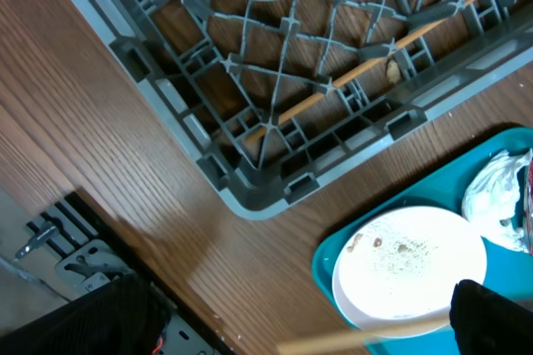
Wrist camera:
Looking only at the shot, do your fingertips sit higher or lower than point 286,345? higher
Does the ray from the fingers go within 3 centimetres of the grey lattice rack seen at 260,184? no
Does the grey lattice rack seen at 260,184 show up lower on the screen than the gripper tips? no
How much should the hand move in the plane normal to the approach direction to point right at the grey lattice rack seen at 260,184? left: 3.6 centimetres / down: 6.5 centimetres
